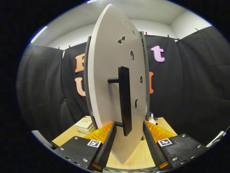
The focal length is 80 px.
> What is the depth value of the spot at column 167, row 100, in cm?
94cm
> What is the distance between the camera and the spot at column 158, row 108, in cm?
98cm
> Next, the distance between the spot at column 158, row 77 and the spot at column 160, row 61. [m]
0.27m
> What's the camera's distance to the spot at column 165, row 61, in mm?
923mm
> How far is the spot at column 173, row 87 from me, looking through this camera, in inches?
36in
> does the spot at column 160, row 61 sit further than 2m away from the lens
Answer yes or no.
no
